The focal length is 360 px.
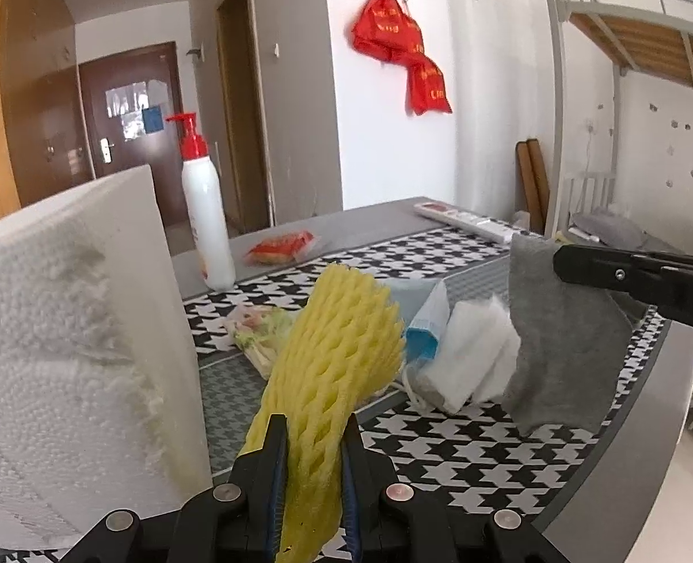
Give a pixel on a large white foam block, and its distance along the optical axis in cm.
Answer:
(37,347), 7.4 cm

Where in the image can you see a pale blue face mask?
(425,316)

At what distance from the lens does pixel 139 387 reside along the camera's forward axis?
0.324 feet

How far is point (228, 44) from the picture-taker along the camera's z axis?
2171mm

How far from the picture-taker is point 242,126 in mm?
2509

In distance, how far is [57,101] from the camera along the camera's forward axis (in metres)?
1.997

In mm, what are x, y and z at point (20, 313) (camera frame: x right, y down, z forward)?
(-91, 5, 68)

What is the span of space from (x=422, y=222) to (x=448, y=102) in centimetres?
127.4

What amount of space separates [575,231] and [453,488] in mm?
1620

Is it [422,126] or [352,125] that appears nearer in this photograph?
[352,125]

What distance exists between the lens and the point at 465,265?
0.419 meters

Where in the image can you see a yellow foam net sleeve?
(338,347)

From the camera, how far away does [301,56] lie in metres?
1.400

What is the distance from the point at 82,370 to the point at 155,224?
0.412ft

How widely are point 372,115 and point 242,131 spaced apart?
4.942 feet

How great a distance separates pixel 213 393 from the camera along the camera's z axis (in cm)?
23.4

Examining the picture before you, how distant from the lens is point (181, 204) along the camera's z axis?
11.401 ft

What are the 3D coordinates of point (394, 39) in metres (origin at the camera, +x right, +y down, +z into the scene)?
(0.218, -0.993, 1.192)

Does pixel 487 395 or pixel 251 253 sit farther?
pixel 251 253

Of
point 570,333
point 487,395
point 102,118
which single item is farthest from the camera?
point 102,118
